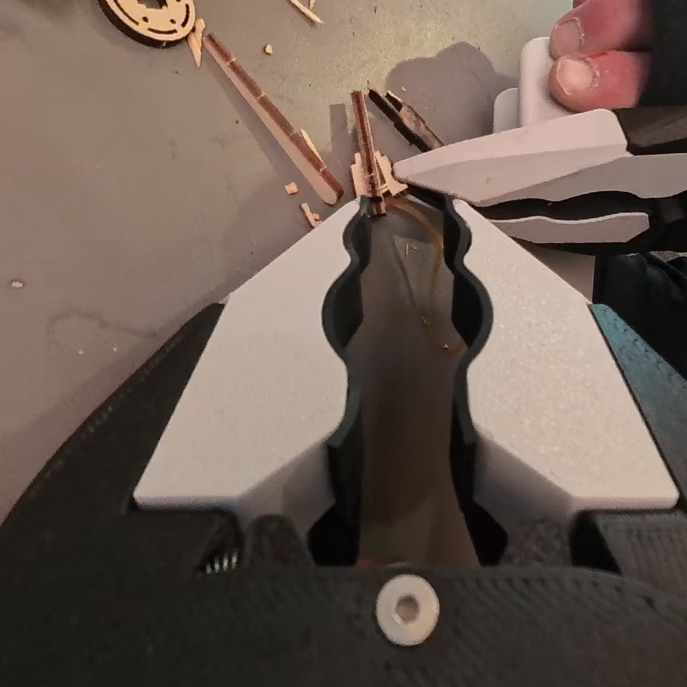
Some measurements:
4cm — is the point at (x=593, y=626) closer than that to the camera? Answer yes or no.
No
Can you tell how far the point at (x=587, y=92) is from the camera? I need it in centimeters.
Around 13.1cm
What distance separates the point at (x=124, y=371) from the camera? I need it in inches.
Around 4.5in
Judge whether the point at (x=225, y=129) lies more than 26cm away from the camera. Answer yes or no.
No
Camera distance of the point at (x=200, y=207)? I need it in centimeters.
Around 12.4cm
